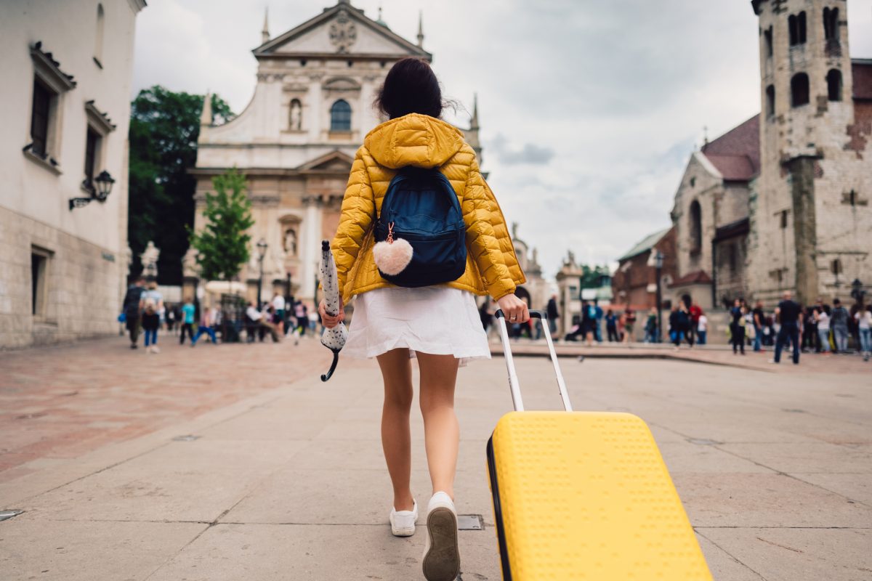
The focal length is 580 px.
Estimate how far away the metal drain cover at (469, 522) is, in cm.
243.4
